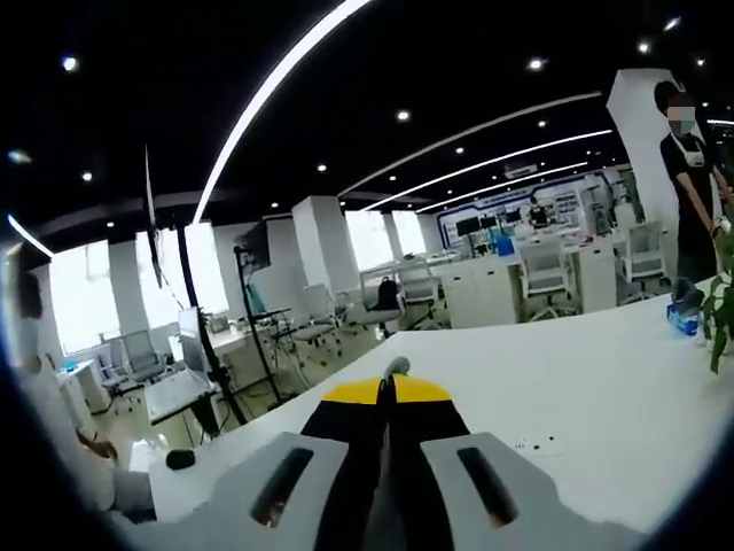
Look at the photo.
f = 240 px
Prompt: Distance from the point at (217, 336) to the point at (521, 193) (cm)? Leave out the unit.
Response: 643.5

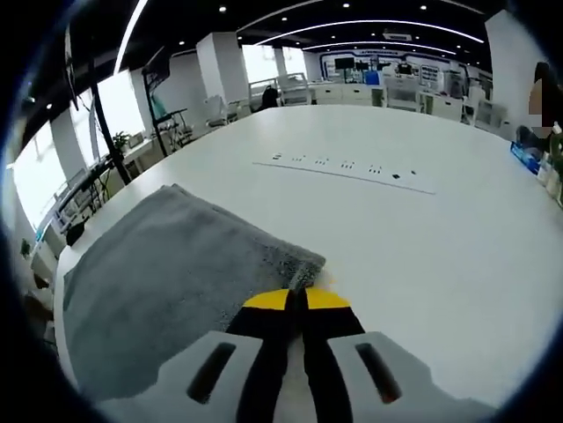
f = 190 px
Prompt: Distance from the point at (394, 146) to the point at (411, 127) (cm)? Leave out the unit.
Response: 18.6

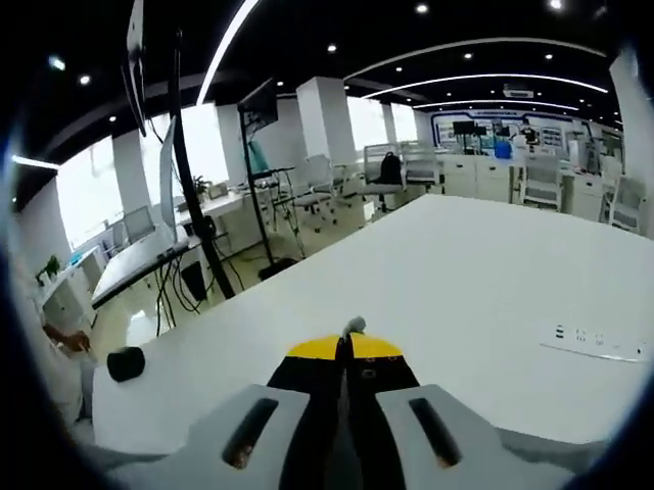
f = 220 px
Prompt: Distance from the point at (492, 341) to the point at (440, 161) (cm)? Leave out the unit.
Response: 250.4

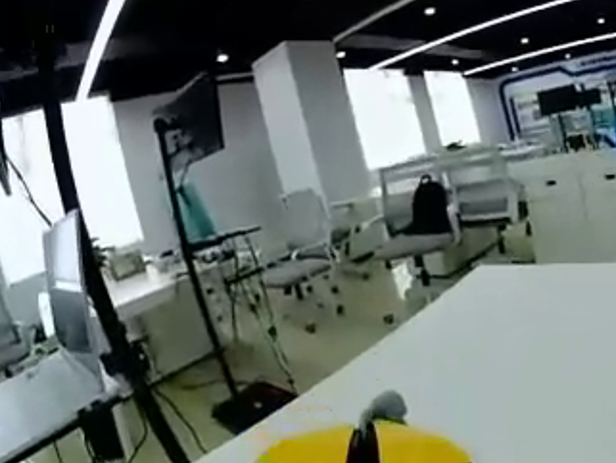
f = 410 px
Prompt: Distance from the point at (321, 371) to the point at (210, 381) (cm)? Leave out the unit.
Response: 80.4

